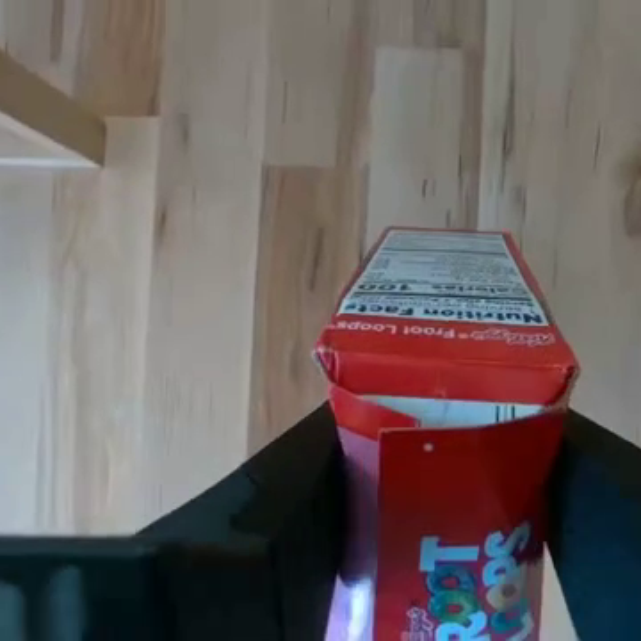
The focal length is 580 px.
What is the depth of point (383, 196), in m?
0.231
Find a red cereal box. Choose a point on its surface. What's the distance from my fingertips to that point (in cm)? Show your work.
Where the fingertips would meet: pixel (449, 426), depth ≈ 11.0 cm
Red cereal box: pixel (446, 357), depth ≈ 7.7 cm
Ahead = object depth − fingertip depth = 7.7 − 11.0 = -3.3 cm
Right of the fingertips ≈ -0.3 cm
Down from the fingertips ≈ -1.5 cm
Distance = √(ahead² + right² + down²) = √((-3.3)² + (-0.3)² + (-1.5)²) = 3.6 cm
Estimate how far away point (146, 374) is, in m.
0.235
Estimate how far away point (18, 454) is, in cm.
23.7
